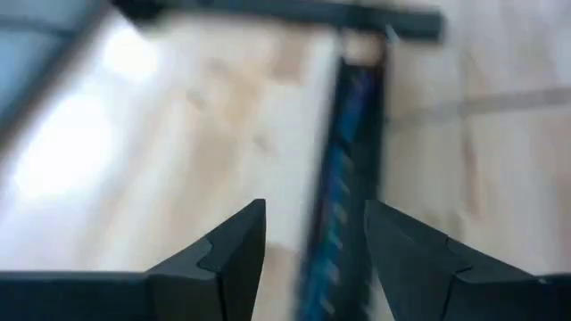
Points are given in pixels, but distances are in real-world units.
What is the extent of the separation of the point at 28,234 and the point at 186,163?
15.4cm

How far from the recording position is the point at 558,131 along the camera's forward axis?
272 mm

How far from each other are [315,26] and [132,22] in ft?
0.810

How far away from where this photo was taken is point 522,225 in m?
0.238

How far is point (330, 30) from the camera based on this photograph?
0.351 metres

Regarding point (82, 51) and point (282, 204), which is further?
point (82, 51)

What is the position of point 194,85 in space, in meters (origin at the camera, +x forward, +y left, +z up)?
(0.330, 0.107, 0.089)

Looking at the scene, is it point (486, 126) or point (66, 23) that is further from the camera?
point (66, 23)

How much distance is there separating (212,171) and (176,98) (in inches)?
4.17

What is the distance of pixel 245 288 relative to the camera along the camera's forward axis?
0.253ft

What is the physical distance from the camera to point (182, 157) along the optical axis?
0.945 feet

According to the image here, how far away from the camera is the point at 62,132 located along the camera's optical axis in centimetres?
31.1

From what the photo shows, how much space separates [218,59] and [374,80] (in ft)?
0.603

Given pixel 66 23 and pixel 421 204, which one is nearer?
pixel 421 204

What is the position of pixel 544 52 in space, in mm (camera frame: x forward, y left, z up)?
(314, -282, 121)

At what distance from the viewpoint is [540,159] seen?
26.1 centimetres

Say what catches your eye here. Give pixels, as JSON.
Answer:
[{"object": "cables", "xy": [339, 201]}]

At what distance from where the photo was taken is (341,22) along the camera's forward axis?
349 millimetres
